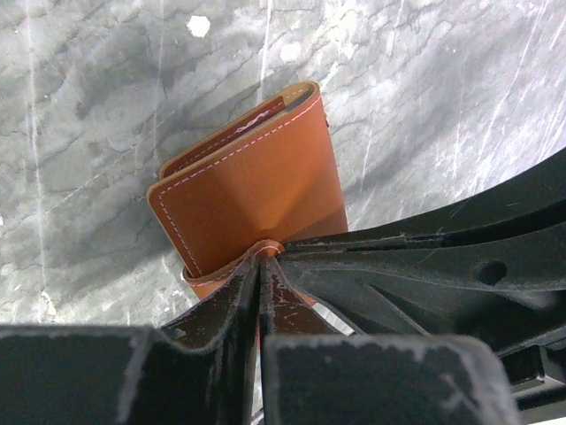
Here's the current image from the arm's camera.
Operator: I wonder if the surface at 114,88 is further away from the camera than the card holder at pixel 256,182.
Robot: no
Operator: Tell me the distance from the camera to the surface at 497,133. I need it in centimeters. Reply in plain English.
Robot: The depth is 30.0 centimeters.
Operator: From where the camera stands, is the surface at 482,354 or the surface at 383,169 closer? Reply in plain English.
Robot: the surface at 482,354
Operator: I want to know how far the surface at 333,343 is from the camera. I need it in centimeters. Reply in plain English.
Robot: Somewhere near 3.4 centimeters.
